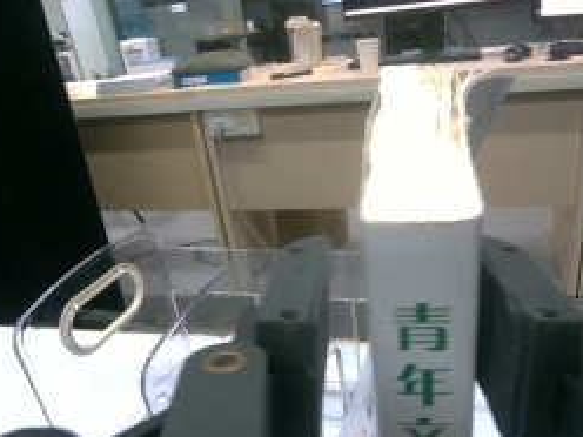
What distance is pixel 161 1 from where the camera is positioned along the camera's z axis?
5.155 metres

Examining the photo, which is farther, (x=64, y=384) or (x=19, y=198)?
(x=19, y=198)

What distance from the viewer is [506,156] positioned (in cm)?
146.4

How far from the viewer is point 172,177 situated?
1833 mm

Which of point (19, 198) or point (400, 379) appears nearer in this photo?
point (400, 379)

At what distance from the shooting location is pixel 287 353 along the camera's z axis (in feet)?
0.247

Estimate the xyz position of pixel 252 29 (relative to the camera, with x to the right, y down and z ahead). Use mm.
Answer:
(-351, -1801, 5042)

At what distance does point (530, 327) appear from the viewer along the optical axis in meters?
0.071

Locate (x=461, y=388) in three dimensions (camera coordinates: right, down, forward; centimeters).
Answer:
(2.9, 2.9, 8.4)

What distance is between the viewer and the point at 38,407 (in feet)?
1.514

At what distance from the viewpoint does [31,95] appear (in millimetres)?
1425

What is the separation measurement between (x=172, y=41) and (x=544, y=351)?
18.337ft

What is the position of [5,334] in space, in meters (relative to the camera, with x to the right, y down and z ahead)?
(-0.309, 0.128, 0.589)

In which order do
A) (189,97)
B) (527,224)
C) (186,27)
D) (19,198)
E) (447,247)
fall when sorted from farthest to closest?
(186,27) → (527,224) → (189,97) → (19,198) → (447,247)

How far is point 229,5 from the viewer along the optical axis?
502.1 centimetres

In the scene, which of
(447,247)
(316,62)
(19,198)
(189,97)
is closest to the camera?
(447,247)

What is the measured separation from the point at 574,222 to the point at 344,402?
4.645 feet

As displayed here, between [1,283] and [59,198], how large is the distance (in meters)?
0.377

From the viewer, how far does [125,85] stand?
1821 millimetres

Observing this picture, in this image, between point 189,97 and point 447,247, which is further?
point 189,97

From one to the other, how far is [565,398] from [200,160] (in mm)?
1734

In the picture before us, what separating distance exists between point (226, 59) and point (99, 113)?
456 mm

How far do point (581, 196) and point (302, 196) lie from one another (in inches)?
34.35
